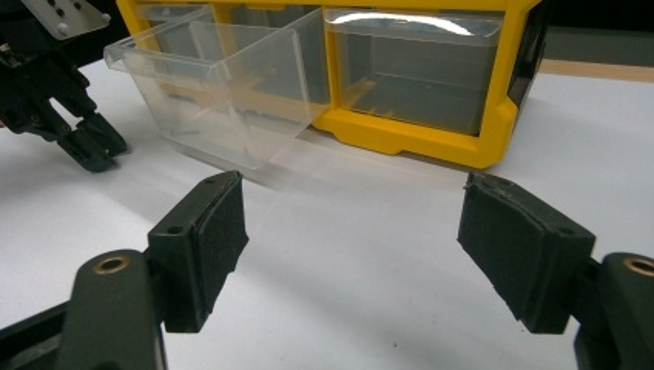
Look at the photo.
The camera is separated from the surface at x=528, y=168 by 0.242 m.
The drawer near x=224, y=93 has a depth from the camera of 0.196 m.
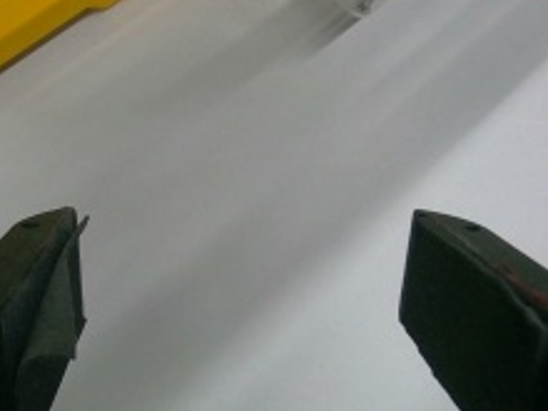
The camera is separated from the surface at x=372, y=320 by 0.210 m.
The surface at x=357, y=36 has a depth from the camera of 0.251 m.
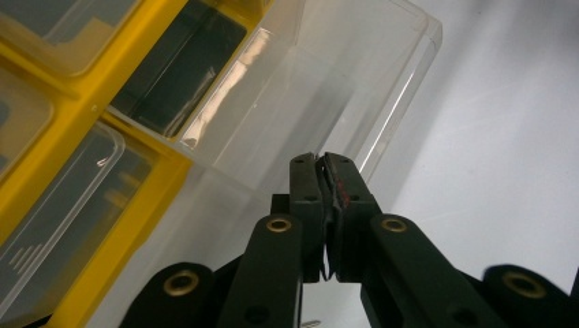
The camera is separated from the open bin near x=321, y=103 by 0.239 m.
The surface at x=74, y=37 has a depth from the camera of 0.095 m.
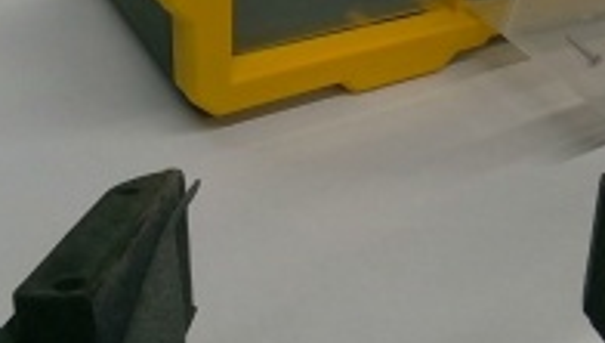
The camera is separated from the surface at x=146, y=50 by 0.313 m.
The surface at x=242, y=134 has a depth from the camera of 0.274 m.
